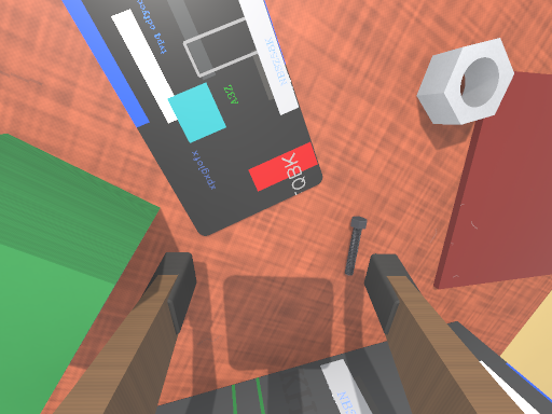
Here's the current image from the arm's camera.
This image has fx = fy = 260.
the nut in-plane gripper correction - 78 mm right and 55 mm up.
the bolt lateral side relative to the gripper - Right.
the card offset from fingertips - 25 mm left, 52 mm up and 24 mm forward.
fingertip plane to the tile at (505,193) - 42 mm.
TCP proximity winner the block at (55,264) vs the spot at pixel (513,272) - The block at (55,264).
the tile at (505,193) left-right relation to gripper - Right.
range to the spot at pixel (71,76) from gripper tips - 89 mm.
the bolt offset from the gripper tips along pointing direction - 22 mm.
